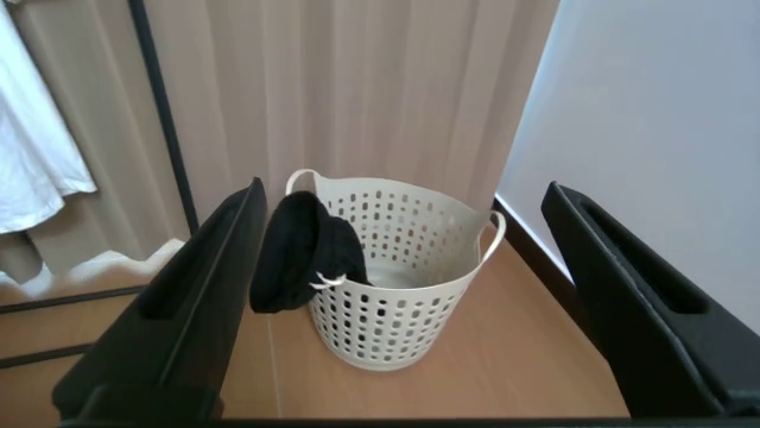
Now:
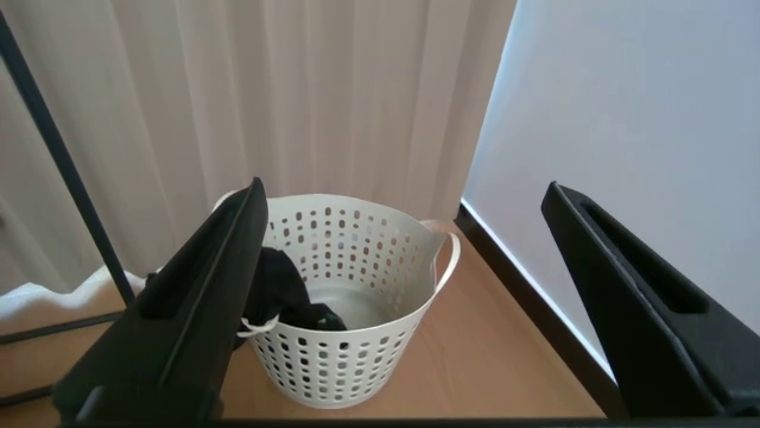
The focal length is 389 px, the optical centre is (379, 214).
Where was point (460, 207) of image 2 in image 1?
[494, 201]
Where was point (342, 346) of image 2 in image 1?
[399, 304]
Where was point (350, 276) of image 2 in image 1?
[394, 257]
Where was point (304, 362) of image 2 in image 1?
[363, 319]
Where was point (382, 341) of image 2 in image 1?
[434, 303]
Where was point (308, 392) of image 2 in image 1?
[361, 352]
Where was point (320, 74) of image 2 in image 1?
[376, 71]
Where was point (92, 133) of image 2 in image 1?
[180, 117]
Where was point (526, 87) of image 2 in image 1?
[563, 88]
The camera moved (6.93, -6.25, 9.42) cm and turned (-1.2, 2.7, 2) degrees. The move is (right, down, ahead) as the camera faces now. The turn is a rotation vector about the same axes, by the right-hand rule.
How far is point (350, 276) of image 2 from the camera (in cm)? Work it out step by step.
Match in image 1: (394, 257)
Lens distortion: small
With the camera's turn undone = (394, 257) rotated by (1.2, -2.7, -2) degrees = (377, 249)
Shift in x = 377 − 350 = 27 px
Pixels from centre = 377 − 379 = -2 px
Depth = (focal length × move right − pixels from centre × move ahead) ÷ shift = (389 × 6.93 − (-2) × 9.42) ÷ 27 = (2695.77 − (-18.84)) ÷ 27 = 2714.61 ÷ 27 = 100.5 cm
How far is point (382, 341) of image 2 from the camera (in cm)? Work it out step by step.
Match in image 1: (434, 303)
Lens distortion: small
With the camera's turn undone = (434, 303) rotated by (1.2, -2.7, -2) degrees = (418, 292)
Shift in y = 292 − 341 = -49 px
Pixels from centre = 292 − 214 = 78 px
Depth = (focal length × move down − pixels from centre × move ahead) ÷ shift = (389 × (-6.25) − 78 × 9.42) ÷ (-49) = (-2431.25 − 734.76) ÷ (-49) = -3166.01 ÷ (-49) = 64.6 cm
